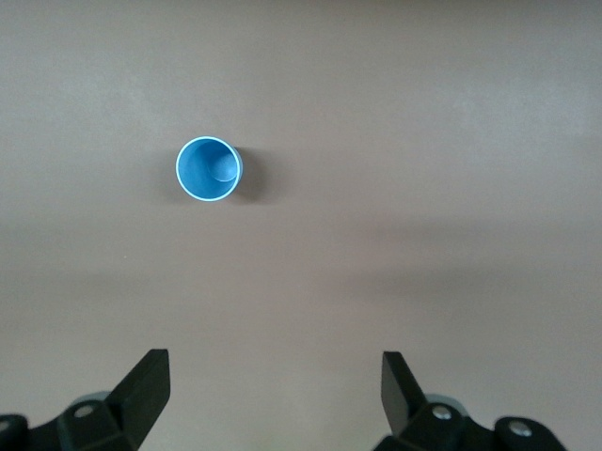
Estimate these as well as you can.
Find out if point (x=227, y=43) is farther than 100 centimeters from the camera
nope
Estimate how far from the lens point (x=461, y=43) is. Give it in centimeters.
52.3 centimeters
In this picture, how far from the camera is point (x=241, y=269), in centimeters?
58.5 centimeters
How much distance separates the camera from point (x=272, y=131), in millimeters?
542 millimeters
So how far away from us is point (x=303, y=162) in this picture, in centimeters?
55.3 centimeters
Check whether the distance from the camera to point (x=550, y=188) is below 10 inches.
nope
